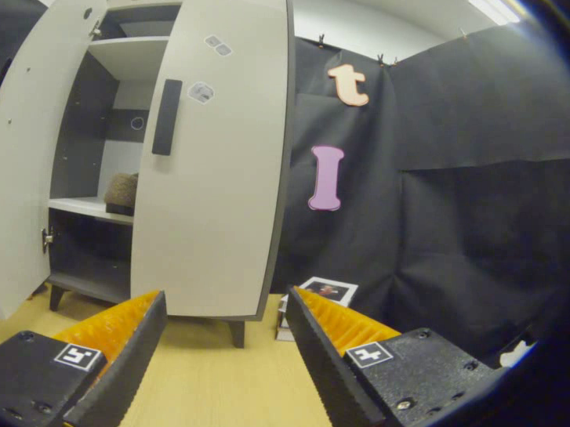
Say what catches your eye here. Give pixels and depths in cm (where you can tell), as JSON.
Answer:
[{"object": "cabinet", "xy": [219, 140], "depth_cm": 40.4}, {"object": "printed card", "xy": [327, 289], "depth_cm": 74.7}, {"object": "floor", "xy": [219, 391]}]

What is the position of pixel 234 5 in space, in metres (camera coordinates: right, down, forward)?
(-0.070, -0.534, 0.375)

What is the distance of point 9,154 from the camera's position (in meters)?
0.212

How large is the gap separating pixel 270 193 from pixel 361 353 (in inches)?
15.56

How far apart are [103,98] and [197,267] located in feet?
2.026

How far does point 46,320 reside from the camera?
0.325 m

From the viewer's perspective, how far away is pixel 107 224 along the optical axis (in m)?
0.617

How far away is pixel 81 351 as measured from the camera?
0.055 m

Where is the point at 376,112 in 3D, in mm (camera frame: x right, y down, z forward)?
(498, -552, 1130)

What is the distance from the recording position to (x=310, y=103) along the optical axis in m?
1.039

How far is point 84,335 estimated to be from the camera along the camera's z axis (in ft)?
0.236

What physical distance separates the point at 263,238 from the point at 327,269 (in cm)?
73.8

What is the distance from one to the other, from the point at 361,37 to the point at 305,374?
1774 mm

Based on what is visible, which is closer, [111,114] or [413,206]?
[111,114]

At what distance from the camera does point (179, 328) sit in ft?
1.671

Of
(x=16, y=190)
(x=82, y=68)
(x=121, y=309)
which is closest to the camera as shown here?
(x=121, y=309)

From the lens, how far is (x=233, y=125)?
1.345 feet

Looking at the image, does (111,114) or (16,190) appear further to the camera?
(111,114)
